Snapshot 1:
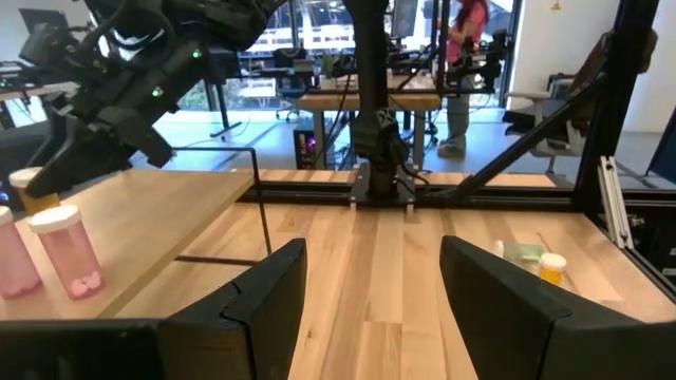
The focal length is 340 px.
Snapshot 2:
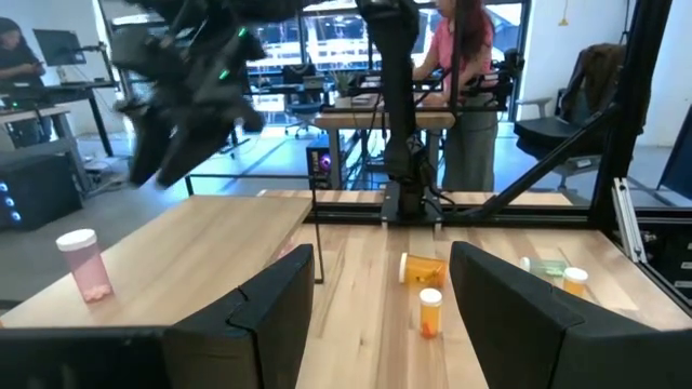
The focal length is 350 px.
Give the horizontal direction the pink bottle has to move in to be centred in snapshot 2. right
